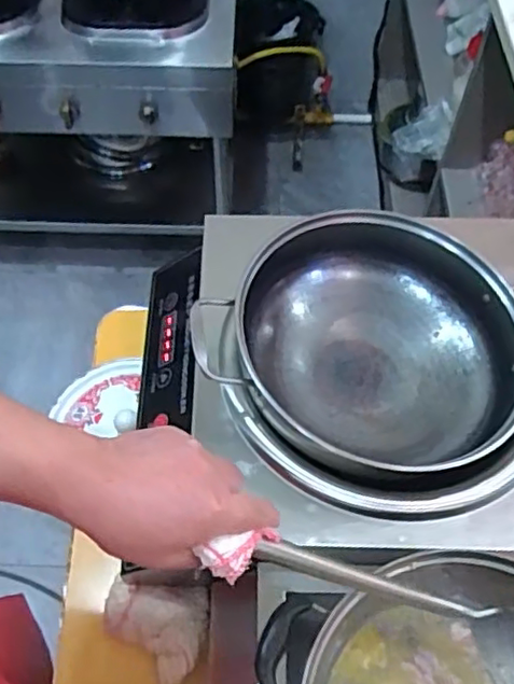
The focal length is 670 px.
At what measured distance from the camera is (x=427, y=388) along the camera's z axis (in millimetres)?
732

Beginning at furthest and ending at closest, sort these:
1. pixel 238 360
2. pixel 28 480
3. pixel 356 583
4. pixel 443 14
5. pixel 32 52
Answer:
pixel 443 14, pixel 32 52, pixel 238 360, pixel 356 583, pixel 28 480

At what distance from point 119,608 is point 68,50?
1.085 metres

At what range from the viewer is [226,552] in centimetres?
46.3

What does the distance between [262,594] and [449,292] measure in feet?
1.270

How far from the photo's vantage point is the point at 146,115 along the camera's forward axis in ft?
4.524

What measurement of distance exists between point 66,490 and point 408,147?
4.054 feet

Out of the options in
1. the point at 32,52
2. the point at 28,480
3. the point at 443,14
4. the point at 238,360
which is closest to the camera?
the point at 28,480

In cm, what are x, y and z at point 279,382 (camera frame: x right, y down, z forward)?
(2.3, 4.4, 70.9)

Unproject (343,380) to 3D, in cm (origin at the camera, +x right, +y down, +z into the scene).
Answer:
(9.3, 4.3, 73.5)

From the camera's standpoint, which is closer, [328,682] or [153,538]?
[153,538]

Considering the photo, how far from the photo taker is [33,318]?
1801 millimetres

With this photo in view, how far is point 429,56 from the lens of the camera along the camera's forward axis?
1808mm

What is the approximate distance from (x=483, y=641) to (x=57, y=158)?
5.162 feet

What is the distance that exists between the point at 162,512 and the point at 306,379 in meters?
0.317

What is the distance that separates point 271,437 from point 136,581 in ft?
0.763

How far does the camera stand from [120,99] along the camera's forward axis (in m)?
1.342

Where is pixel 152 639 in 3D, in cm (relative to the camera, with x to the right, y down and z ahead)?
(-11.1, 31.5, 69.7)

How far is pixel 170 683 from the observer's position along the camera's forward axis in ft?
2.207

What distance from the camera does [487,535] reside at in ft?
1.977

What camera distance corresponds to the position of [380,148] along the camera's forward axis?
199.7cm

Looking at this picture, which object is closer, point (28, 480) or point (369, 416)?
point (28, 480)

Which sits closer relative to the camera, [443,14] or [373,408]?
[373,408]
